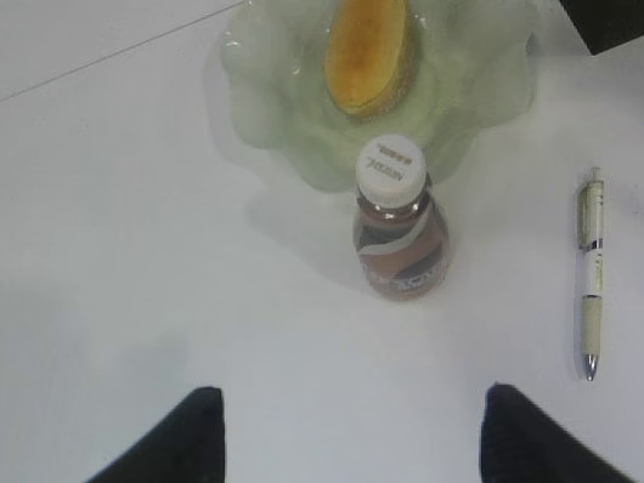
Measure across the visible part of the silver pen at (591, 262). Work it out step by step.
Real size ~ 13.6 cm
Endpoints: (591, 181), (591, 380)
Size in the image = 380 - 181 = 199 px
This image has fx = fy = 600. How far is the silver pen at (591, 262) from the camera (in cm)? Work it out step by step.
Distance = focal length * real size / size in the image = 600 * 13.6 / 199 = 41.0 cm
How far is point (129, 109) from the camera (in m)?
0.495
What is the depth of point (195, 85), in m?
0.494
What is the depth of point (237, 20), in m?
0.443
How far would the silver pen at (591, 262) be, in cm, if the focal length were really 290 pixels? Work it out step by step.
Distance = focal length * real size / size in the image = 290 * 13.6 / 199 = 19.8 cm
